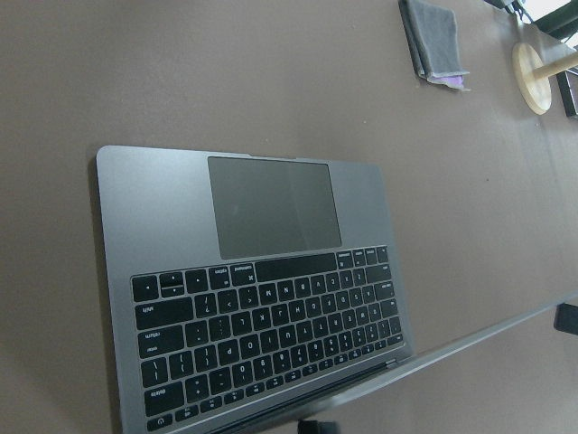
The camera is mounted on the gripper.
Along the optical axis, what's the offset from the spot at (79,408) to the spot at (451,104)? -> The gap is 37.3 centimetres.
Along the optical axis, what's the offset from the spot at (54,313) to the spot at (330,290)? -> The gap is 13.4 centimetres.
Along the optical axis, what's the offset from the spot at (6,269) to the spot at (559,250)? -> The gap is 53.4 centimetres.
From the viewpoint of this shot, is the spot at (496,116) under 200 centimetres away? Write 1 for yes and 0 for no. -> 1
What's the as-the-crow-flies distance from the spot at (559,250) to the spot at (54,313)? -> About 83.6 centimetres apart.
How distant is the spot at (79,408) from the spot at (451,104)? -> Somewhere around 60.3 centimetres.
